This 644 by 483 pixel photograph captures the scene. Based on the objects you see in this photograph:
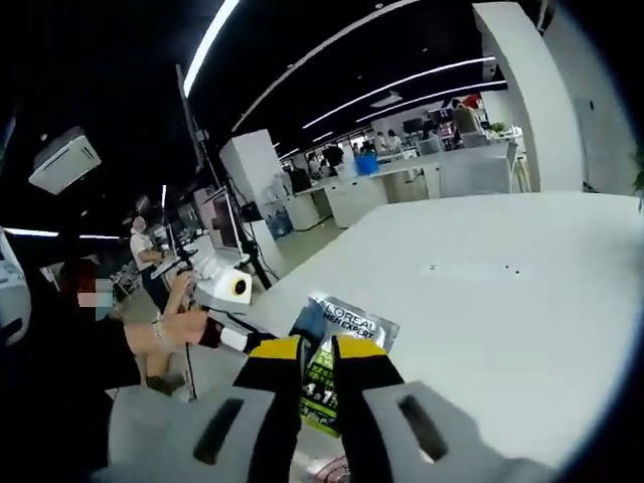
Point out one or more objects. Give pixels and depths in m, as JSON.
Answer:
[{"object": "sachet", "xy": [348, 320], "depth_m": 0.227}]

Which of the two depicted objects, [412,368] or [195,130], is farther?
[195,130]

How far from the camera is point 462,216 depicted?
651mm

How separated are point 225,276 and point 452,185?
44.16 inches

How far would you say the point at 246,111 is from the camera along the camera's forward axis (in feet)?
11.321

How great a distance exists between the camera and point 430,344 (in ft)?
0.956

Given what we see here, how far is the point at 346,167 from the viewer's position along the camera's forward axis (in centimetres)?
286.7

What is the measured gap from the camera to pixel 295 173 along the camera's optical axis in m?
3.618

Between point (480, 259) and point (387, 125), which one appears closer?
point (480, 259)

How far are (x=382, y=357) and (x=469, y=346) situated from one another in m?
0.293

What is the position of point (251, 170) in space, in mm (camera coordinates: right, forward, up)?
(-1461, 4155, 1508)

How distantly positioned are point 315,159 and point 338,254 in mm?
4793

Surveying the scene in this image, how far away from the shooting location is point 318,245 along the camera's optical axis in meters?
2.925

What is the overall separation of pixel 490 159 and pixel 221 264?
3.768 feet

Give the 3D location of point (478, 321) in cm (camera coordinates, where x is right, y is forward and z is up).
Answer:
(27.9, 27.7, -14.1)

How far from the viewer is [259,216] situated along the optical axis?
4.328m

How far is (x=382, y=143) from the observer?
4.628 metres

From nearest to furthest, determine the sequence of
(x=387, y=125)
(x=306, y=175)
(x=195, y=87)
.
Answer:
(x=195, y=87) → (x=306, y=175) → (x=387, y=125)
